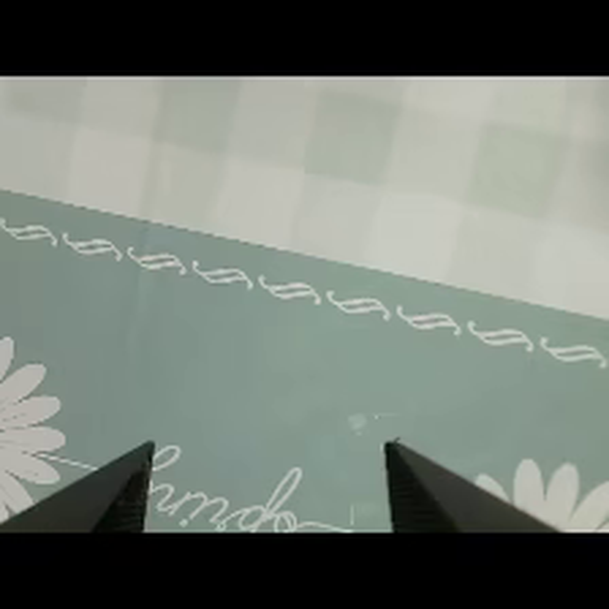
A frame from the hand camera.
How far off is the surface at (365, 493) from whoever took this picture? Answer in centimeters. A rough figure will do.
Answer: 32cm
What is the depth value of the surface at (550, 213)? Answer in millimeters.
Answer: 298mm
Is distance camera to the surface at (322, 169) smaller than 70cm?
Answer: yes
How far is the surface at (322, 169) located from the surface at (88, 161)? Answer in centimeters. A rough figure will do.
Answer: 12cm
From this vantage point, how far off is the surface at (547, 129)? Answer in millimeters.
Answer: 295mm
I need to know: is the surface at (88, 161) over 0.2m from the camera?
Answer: yes
